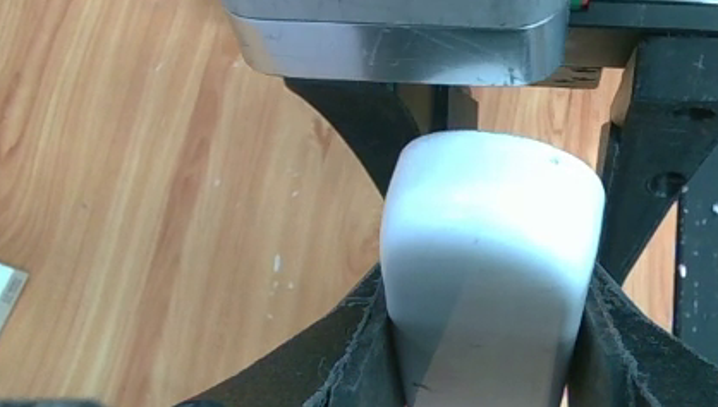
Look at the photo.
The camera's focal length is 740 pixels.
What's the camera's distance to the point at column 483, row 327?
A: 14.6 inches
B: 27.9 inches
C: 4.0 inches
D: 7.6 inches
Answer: C
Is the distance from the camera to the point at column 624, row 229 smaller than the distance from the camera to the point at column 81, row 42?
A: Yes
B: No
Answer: A
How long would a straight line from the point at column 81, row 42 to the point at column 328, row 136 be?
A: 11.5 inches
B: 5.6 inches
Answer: B
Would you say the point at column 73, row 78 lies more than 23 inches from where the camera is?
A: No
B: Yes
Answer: A
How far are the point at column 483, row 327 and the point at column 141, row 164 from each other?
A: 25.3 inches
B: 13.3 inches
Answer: B
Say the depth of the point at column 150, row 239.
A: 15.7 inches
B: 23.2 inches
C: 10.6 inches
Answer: A
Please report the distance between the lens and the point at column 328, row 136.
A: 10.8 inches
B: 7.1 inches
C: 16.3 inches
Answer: C
